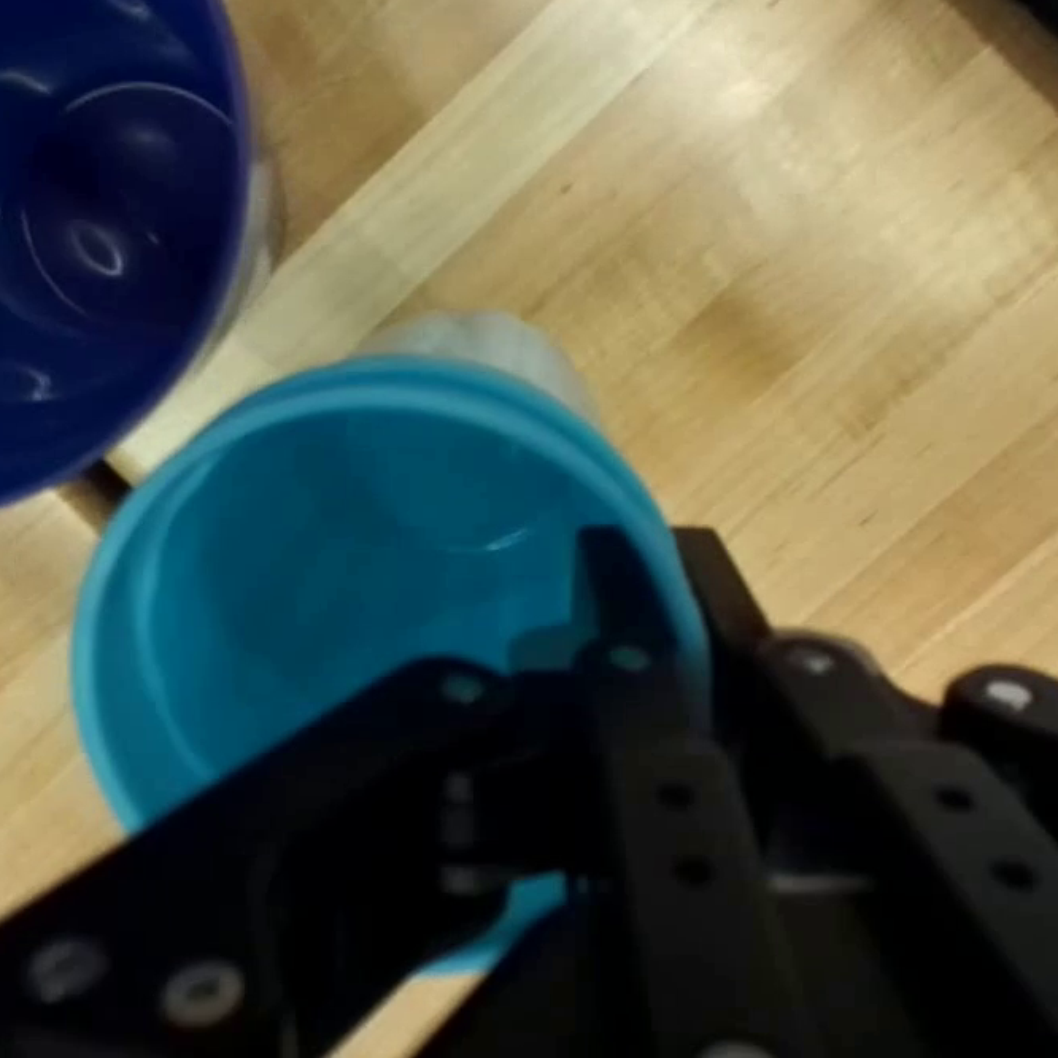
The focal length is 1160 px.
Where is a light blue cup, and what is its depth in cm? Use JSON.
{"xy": [339, 547], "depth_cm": 21.1}
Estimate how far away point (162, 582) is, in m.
0.171
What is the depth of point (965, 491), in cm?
29.7
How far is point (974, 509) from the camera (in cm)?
29.8
